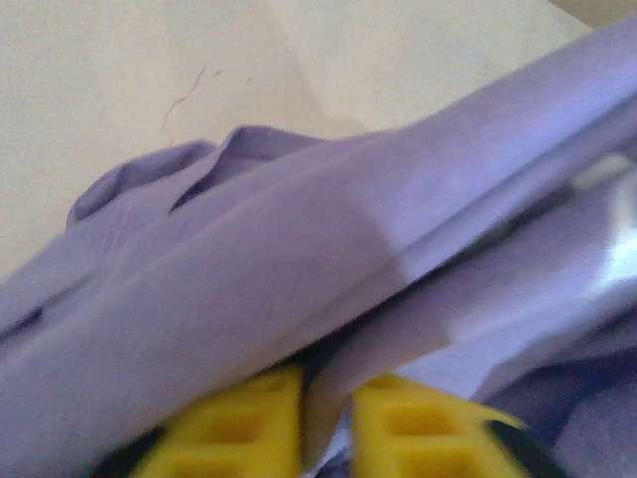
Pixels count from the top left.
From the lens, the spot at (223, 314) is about 6.8 centimetres away.
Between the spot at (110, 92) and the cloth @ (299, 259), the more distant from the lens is the spot at (110, 92).
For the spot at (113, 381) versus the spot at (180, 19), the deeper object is the spot at (180, 19).
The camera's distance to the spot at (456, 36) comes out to 39.2 centimetres.
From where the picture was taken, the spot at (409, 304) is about 7.8 centimetres away.
